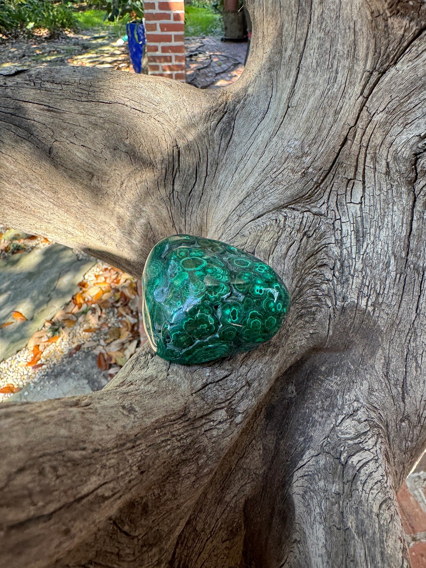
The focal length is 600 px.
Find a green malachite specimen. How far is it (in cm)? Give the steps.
Location: (209, 300)
Opposite edges: (143, 291), (286, 309)
Apparent span = √((286 - 143)² + (309 - 291)²) = 144 px
Actual span ≈ 9.0 cm
Depth = focal length × actual span / apparent span = 600 × 9.0 / 144 = 37.5 cm
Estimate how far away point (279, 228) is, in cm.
40.1
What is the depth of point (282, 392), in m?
0.392
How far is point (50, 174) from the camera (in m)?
0.433
